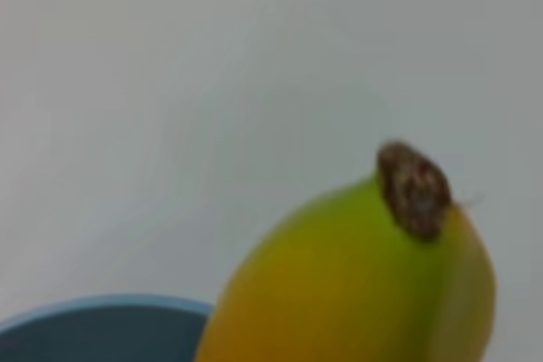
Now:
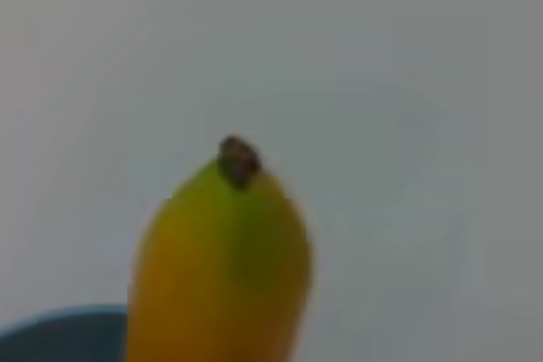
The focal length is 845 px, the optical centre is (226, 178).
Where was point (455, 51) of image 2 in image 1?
[518, 152]
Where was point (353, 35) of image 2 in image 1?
[407, 128]
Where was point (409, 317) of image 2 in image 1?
out of view
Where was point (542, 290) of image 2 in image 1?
out of view
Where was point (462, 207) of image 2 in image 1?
[539, 334]
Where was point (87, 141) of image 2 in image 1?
[123, 236]
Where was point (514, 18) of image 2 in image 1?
out of view
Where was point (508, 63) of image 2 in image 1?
out of view
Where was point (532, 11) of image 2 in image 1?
out of view
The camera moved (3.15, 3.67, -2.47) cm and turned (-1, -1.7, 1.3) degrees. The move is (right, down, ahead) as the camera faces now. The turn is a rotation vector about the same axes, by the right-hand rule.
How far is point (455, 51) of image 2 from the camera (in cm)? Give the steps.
Same point in image 1: (518, 152)
Lens distortion: small
Without the rotation = (518, 152) rotated by (1, 1.7, -1.3) degrees = (546, 130)
Shift in x = 546 - 455 = 91 px
Pixels from centre = 546 - 226 = 320 px
Depth = (focal length · move right - pixels from centre · move ahead) / shift = (845 · 3.15 - 320 · (-2.47)) / 91 = (2661.75 - (-790.4)) / 91 = 3452.15 / 91 = 37.9 cm
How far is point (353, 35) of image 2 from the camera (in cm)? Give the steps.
Same point in image 1: (407, 128)
Lens distortion: small
Without the rotation = (407, 128) rotated by (1, 1.7, -1.3) degrees = (432, 108)
Shift in x = 432 - 353 = 79 px
Pixels from centre = 432 - 226 = 206 px
Depth = (focal length · move right - pixels from centre · move ahead) / shift = (845 · 3.15 - 206 · (-2.47)) / 79 = (2661.75 - (-508.82)) / 79 = 3170.57 / 79 = 40.1 cm
